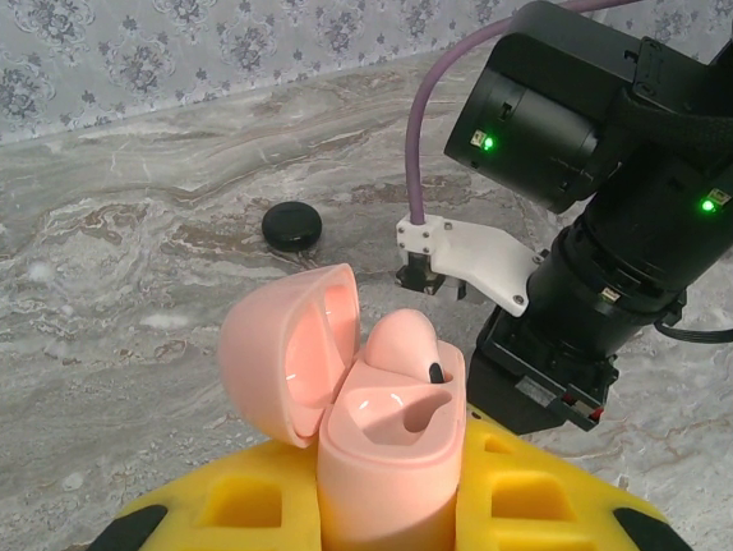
the charging case located at (387, 471) depth value: 61 mm
the puck located at (293, 226) depth value: 405 mm
point (127, 379) depth value: 330 mm
point (164, 24) depth value: 479 mm
point (88, 68) depth value: 470 mm
point (732, 449) depth value: 330 mm
nearest to cam (point (67, 65)|point (285, 55)): point (67, 65)
point (210, 186) camera range: 455 mm
